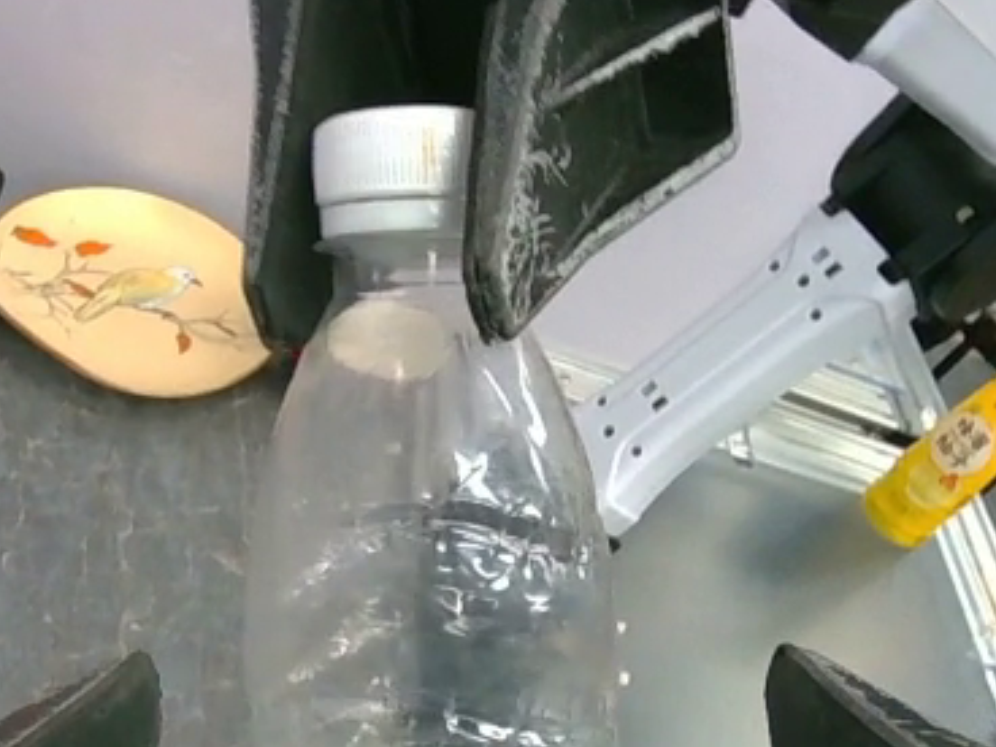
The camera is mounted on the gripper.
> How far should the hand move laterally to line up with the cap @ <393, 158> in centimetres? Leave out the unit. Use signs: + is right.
-0.9
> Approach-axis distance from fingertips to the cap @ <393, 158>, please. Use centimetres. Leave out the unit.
5.4
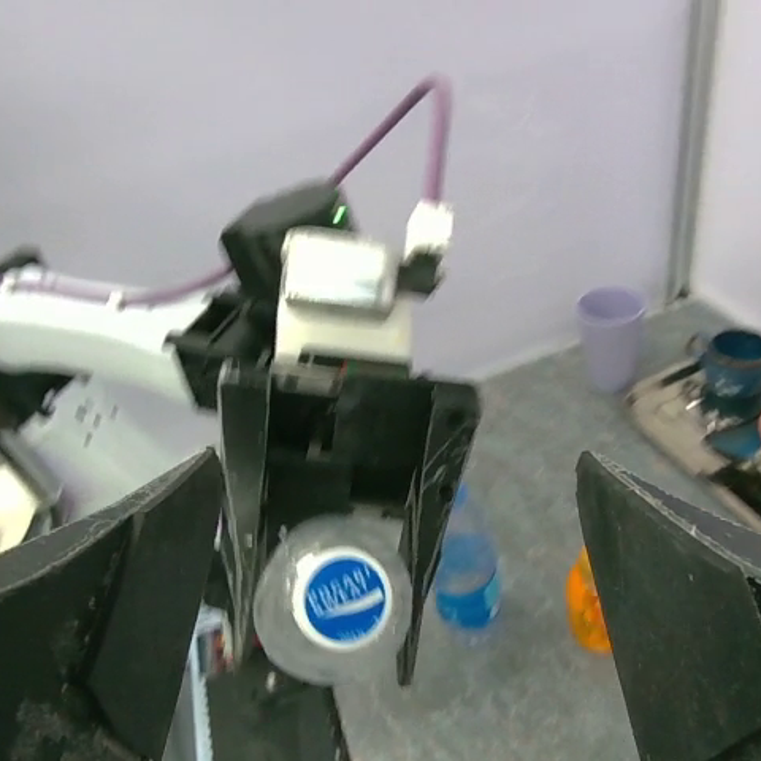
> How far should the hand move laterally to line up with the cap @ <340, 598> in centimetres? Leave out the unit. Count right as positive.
-1.9
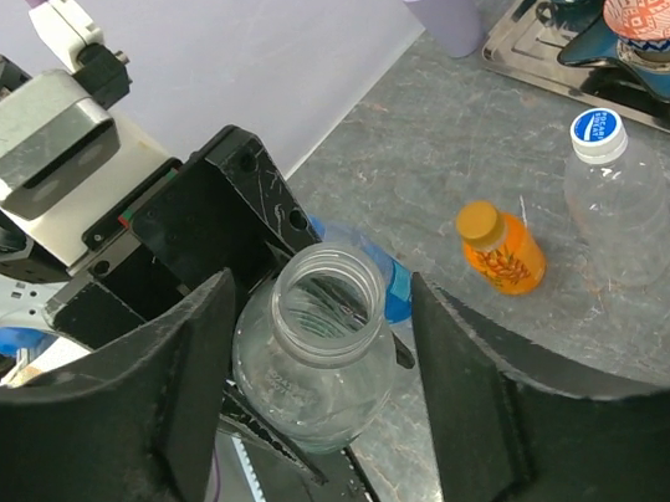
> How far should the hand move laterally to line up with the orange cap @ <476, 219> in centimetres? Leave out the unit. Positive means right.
+13.4
